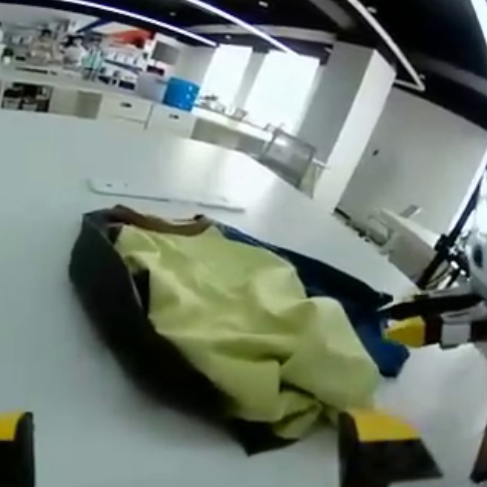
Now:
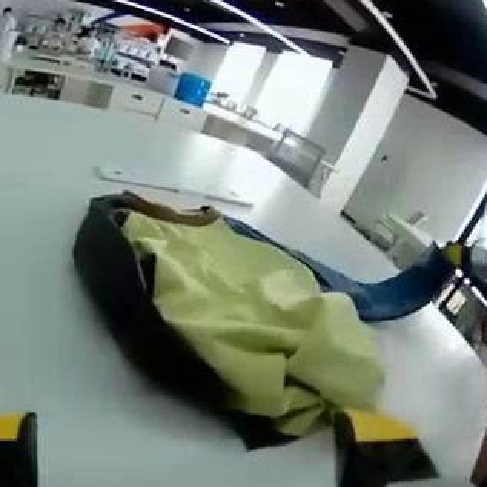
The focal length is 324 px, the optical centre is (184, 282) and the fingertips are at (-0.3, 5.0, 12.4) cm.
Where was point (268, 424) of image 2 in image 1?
[266, 430]
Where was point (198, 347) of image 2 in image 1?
[194, 359]
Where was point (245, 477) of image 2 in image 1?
[244, 482]
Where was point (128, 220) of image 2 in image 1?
[120, 235]
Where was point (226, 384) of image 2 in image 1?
[222, 393]
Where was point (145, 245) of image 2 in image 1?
[138, 259]
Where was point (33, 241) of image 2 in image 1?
[28, 260]
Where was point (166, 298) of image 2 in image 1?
[161, 312]
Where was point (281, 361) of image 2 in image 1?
[276, 368]
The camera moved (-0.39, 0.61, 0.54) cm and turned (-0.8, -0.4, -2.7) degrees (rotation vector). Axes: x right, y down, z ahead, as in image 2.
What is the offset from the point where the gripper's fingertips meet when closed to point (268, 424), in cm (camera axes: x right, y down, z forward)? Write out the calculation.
Same point in image 1: (266, 430)
Lens distortion: too large to triangulate
Estimated depth: about 21.0 cm
Right of the camera: about 6.0 cm
Down from the camera: about 10.2 cm
From the fingertips = (right, down, depth) - fingertips = (6.0, 10.2, 21.0) - (-0.3, 5.0, 12.4) = (6.3, 5.2, 8.6) cm
Between the fingers? no
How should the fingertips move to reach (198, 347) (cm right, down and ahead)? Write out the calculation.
Same point in image 1: (194, 359)
Lens distortion: small
With the camera's turn undone = (194, 359) rotated by (0.8, 0.4, 2.7) degrees = (193, 355)
Disparity in y = 355 - 347 = 8 px, too small to triangulate
Estimated depth: about 20.3 cm
Right of the camera = (x - centre x) * depth / focal length = (198 - 184) * 20.3 / 324 = 0.9 cm
Down from the camera = (y - centre y) * depth / focal length = (347 - 282) * 20.3 / 324 = 4.1 cm
From the fingertips = (right, down, depth) - fingertips = (0.9, 4.1, 20.3) - (-0.3, 5.0, 12.4) = (1.2, -0.9, 7.9) cm
Between the fingers? no
